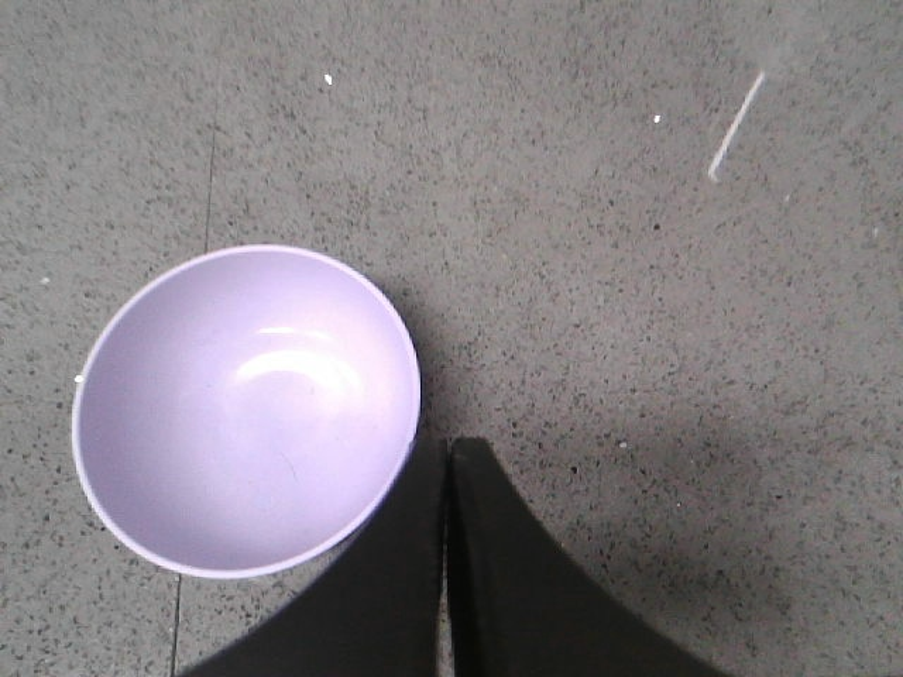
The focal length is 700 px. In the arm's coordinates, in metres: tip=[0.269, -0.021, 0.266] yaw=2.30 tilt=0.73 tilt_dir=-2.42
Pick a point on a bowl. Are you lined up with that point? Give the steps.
Bowl: pixel (246, 412)
Going straight down, the gripper lands at: (437, 542)
Offset right in the picture: about -0.087 m
Offset up in the picture: about 0.055 m
Picture right, in the arm's axes = (cos(yaw), sin(yaw)) = (cos(2.30), sin(2.30)) = (-0.666, 0.746)
Picture up, in the arm's axes = (-sin(yaw), cos(yaw)) = (-0.746, -0.666)
Move = offset right * picture right + offset up * picture up = -0.087 * (-0.666, 0.746) + 0.055 * (-0.746, -0.666) = (0.017, -0.102) m
Target = tip + move = (0.269, -0.021) + (0.017, -0.102) = (0.286, -0.123) m
Length of the move = sqrt(0.017^2 + (-0.102)^2) = 0.103 m
Lined up (within 0.02 m)? 0.103 >= 0.02, so no
